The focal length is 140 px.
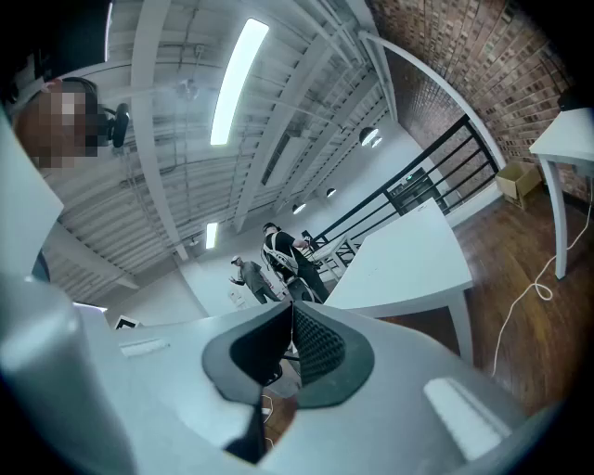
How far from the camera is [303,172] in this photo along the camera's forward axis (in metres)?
3.811

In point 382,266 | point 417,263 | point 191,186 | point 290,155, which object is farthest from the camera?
point 290,155

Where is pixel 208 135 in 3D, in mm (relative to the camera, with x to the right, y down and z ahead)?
(-1117, -1252, 1406)

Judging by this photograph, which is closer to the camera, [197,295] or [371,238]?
[371,238]

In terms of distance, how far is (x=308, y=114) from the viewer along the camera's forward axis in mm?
2028

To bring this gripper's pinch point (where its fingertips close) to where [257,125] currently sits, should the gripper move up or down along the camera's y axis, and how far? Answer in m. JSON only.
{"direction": "up", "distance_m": 1.701}

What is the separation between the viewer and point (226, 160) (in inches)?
79.24

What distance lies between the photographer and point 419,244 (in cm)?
45.8

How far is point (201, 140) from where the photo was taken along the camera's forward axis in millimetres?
1394

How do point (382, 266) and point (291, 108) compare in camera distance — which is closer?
point (382, 266)

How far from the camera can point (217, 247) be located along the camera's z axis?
3840 mm

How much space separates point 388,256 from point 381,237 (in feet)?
1.008

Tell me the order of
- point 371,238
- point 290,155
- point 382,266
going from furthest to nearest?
point 290,155, point 371,238, point 382,266

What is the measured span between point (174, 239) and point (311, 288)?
8.363 ft

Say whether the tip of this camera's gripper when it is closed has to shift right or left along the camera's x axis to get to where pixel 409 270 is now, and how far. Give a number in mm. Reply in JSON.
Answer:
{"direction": "right", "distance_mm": 394}

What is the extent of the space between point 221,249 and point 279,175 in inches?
106.44

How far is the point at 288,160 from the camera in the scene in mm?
2652

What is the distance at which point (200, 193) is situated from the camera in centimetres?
215.7

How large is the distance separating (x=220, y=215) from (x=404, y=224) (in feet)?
11.784

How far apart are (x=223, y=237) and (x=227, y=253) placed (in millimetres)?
518

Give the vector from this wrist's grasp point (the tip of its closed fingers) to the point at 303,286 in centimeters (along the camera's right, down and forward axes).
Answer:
(9.3, 55.5, 144.4)

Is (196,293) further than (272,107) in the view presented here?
Yes

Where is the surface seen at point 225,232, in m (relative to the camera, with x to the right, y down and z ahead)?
(-2.200, -0.033, 4.102)

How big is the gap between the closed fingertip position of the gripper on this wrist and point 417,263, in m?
0.504

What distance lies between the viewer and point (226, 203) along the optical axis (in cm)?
304.5

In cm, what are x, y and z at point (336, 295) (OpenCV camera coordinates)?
(19.4, 29.6, 61.9)

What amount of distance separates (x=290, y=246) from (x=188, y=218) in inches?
89.83
